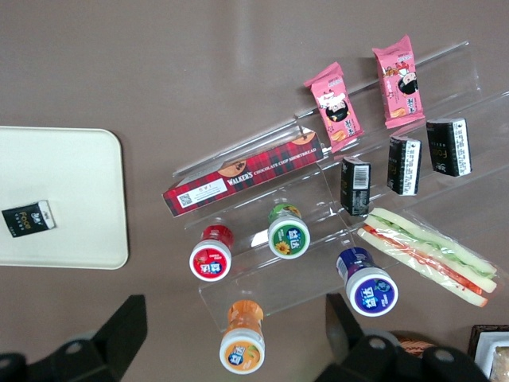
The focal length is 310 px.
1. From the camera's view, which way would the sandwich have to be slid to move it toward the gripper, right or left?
left
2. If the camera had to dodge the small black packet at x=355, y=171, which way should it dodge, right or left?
left
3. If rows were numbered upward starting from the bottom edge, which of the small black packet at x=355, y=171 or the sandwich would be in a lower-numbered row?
the sandwich
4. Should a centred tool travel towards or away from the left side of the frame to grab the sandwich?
away from
